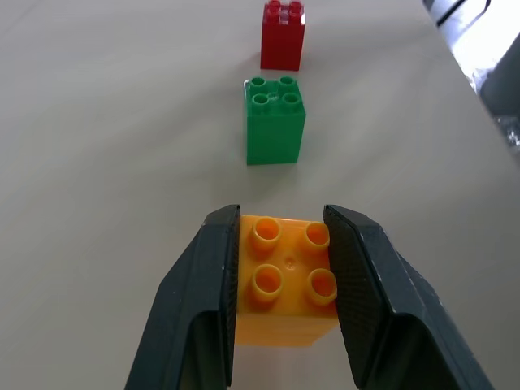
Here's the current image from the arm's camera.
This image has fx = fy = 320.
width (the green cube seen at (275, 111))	30 mm
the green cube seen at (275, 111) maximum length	46 mm
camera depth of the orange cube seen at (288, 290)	85 mm
